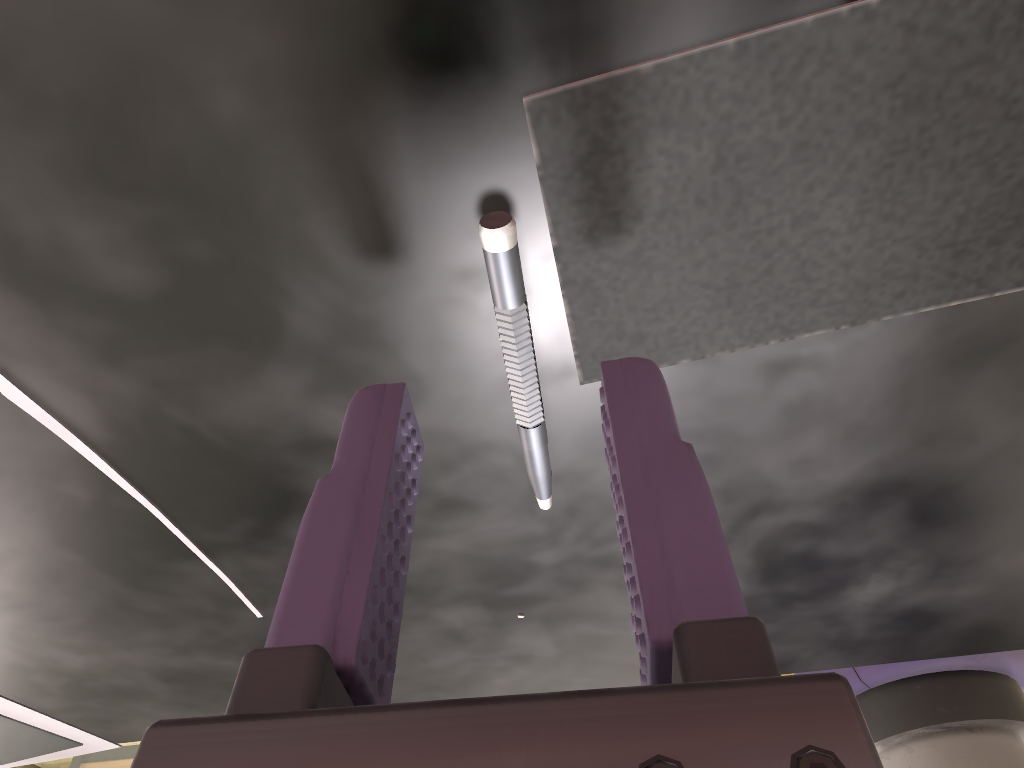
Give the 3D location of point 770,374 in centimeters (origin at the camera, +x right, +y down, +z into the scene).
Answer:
(6.2, -0.2, 16.8)

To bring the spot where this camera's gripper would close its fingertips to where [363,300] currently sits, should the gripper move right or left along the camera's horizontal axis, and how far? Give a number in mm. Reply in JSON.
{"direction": "left", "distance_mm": 31}

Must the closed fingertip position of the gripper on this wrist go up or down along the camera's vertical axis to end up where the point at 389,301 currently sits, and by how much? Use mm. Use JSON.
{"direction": "up", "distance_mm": 22}

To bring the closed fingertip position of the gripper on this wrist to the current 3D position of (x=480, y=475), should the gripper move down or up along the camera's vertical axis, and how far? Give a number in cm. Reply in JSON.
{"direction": "down", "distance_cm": 2.1}

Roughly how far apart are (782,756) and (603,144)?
0.100m

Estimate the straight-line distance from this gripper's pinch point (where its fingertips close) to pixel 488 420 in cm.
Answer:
4.7

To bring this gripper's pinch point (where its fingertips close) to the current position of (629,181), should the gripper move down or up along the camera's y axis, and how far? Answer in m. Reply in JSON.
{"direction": "up", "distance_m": 0.042}

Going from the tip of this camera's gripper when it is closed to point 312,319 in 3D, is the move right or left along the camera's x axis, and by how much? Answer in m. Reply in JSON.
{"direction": "left", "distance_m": 0.043}

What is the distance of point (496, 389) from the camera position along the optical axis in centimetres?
16.9

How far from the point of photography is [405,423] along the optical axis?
12.0 centimetres

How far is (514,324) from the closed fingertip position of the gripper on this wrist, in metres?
0.022

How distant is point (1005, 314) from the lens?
0.513 feet

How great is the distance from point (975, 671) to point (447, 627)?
38.0 cm

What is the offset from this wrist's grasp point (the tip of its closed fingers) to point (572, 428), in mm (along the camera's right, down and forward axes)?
(16, 8, 49)

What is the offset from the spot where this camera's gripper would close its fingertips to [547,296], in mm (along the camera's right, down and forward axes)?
(8, -23, 19)

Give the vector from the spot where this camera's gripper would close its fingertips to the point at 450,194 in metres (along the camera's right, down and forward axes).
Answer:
(-0.011, -0.040, 0.002)

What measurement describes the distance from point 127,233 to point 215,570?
12.4 centimetres

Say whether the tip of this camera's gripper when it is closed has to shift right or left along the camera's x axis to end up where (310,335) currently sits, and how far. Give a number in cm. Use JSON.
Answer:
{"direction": "left", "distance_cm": 4.4}

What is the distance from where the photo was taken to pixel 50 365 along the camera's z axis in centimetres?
16.0

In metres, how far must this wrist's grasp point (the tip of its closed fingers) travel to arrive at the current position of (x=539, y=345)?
0.032
